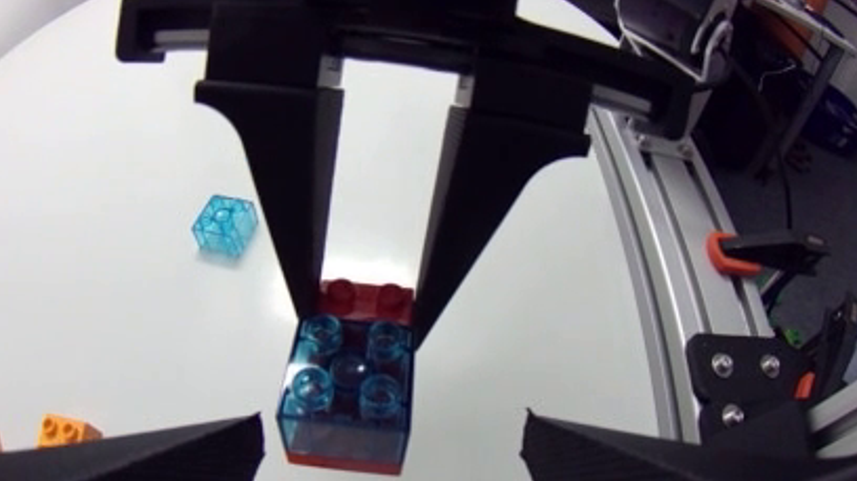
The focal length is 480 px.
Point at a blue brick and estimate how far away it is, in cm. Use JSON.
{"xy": [227, 221], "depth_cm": 28.5}
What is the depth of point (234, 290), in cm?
27.9
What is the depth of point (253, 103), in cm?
10.1
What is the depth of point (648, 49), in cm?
27.5
